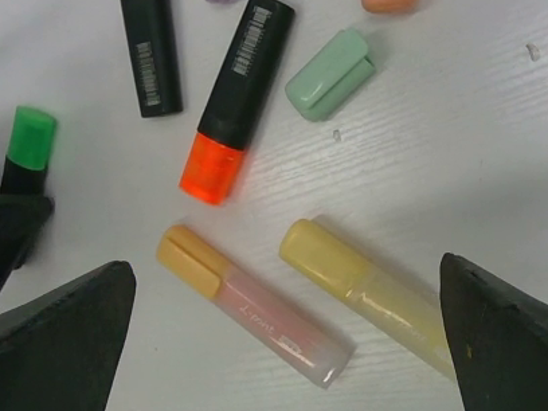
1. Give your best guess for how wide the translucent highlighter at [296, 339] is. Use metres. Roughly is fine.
0.02 metres
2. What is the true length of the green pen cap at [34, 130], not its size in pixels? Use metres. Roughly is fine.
0.04 metres
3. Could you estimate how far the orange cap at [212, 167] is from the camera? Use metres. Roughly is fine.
0.27 metres
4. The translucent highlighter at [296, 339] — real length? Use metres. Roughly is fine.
0.11 metres
